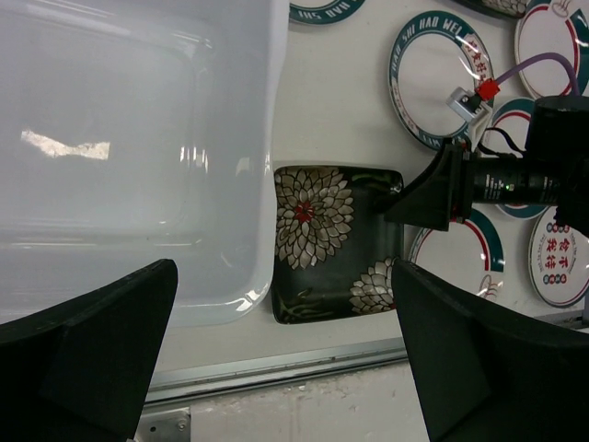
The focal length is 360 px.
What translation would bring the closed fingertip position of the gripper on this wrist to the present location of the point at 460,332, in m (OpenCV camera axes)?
(0.046, 0.010, -0.061)

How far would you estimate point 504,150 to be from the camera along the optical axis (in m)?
0.583

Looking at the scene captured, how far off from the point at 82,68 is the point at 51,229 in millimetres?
161

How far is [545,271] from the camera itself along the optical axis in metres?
0.640

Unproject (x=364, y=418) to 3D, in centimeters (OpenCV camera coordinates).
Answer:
(9.5, 26.9, 50.0)

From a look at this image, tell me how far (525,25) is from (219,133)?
54.9 centimetres

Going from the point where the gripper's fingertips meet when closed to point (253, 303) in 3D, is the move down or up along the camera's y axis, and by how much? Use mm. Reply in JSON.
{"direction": "down", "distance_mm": 44}

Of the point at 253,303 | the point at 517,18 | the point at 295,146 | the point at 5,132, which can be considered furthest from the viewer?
the point at 517,18

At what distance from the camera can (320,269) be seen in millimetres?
453

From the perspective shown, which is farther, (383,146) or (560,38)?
(560,38)

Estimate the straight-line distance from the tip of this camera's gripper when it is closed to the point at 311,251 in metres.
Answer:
0.300

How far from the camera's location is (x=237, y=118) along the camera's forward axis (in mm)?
359

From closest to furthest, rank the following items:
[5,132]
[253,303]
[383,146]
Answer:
[253,303]
[5,132]
[383,146]

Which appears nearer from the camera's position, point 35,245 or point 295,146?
point 35,245

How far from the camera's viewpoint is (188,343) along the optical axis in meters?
0.408

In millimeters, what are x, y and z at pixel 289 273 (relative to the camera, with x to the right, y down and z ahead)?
(-9, 58, 434)

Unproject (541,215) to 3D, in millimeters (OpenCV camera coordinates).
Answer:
(428, -18, 623)

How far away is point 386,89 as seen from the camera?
493 millimetres

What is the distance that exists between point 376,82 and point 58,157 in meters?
0.390

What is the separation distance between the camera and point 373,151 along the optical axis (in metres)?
0.490

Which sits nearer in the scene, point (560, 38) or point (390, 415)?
point (390, 415)

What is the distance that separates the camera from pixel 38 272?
34.7 centimetres

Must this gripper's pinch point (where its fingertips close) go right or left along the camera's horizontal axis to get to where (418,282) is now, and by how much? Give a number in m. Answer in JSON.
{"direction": "right", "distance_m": 0.046}

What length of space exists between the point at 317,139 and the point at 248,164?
0.162m

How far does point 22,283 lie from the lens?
0.343 m

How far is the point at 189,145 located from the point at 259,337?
24.1 cm

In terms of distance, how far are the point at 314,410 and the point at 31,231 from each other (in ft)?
1.264
